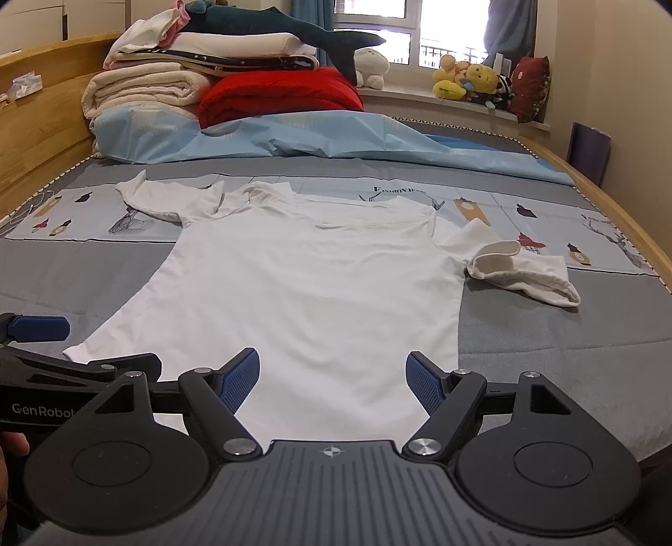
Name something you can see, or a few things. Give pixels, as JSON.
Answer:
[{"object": "wooden bed", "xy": [608, 203]}, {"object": "headboard", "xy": [37, 126]}]

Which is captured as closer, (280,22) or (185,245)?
(185,245)

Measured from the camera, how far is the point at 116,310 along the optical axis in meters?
0.39

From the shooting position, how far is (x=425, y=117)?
133.7 cm

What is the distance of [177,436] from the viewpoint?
0.06 m

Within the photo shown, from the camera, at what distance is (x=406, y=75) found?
5.968ft

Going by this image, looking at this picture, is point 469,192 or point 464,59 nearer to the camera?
point 469,192

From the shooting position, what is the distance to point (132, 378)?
0.251 feet

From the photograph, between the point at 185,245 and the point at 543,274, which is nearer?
the point at 543,274

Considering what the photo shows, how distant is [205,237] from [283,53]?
2.631ft

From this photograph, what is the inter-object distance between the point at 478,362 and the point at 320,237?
326mm

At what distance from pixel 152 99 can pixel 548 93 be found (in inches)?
71.29

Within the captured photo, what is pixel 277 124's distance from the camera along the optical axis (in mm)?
906

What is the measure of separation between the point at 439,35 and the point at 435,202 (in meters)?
2.01

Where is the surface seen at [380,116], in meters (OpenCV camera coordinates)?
(0.147, -0.505, 0.869)

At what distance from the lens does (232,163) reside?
0.86m

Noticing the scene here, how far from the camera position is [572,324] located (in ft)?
1.24

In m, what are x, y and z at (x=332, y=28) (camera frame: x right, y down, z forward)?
(-0.007, -1.680, 1.595)
